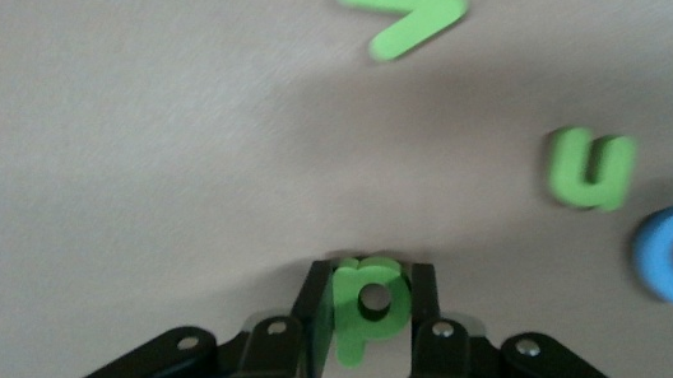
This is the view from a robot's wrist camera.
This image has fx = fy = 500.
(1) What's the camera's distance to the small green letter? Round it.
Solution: approximately 6 inches
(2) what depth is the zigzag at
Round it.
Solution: approximately 6 inches
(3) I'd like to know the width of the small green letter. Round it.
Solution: approximately 1 inch
